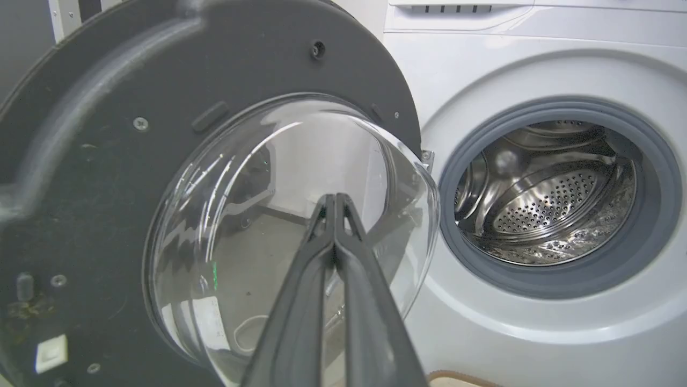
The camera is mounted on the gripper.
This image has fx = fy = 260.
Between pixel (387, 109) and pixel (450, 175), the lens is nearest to pixel (387, 109).
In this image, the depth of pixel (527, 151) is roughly 27.6 in.
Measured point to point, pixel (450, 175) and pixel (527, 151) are 16.2 in apart.
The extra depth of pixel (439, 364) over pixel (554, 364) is 4.0 in.
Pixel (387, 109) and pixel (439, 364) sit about 22.0 in from each other.
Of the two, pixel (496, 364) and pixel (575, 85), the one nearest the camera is pixel (575, 85).
